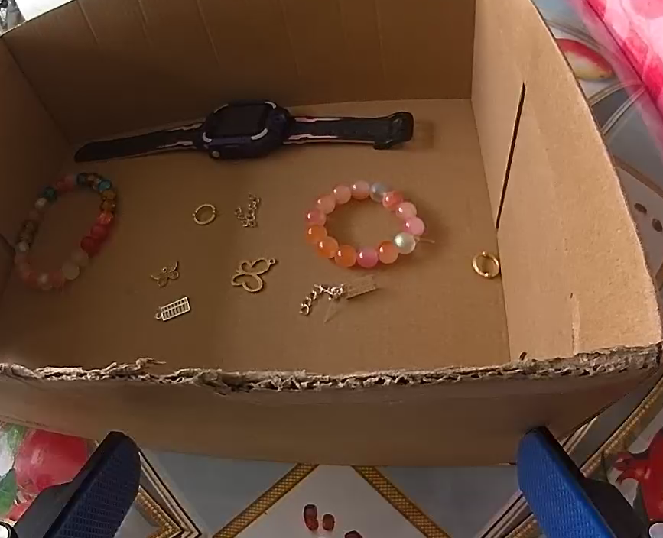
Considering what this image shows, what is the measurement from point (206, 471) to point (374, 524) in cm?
7.0

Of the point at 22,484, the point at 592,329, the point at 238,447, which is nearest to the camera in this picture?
the point at 592,329

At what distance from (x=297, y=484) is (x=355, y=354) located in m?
0.06

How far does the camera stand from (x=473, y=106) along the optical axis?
9.95 inches

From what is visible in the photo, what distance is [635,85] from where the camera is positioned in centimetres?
26.4

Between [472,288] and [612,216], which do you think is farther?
[472,288]

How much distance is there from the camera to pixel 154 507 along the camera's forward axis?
0.17 metres

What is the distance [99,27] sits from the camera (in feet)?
0.74

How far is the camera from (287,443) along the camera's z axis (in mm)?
129

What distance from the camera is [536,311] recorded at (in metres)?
0.14

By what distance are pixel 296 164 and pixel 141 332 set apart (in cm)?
11.9

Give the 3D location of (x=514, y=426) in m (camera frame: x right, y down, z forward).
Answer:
(0.042, 0.036, 0.097)

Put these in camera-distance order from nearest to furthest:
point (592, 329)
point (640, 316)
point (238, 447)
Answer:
point (640, 316) → point (592, 329) → point (238, 447)

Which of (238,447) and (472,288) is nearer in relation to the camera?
(238,447)

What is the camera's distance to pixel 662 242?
19.2 cm

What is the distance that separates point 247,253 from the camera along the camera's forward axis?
0.23 m

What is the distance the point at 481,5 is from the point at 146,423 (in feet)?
0.73

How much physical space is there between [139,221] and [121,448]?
0.18m

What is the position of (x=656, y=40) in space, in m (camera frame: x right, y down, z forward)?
(0.252, -0.185, 0.270)

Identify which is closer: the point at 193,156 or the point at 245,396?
the point at 245,396

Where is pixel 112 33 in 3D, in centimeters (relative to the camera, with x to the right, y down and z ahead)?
(-12.9, -14.2, 23.1)

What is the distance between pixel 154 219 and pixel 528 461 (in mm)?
222

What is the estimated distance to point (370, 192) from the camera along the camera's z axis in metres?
0.23
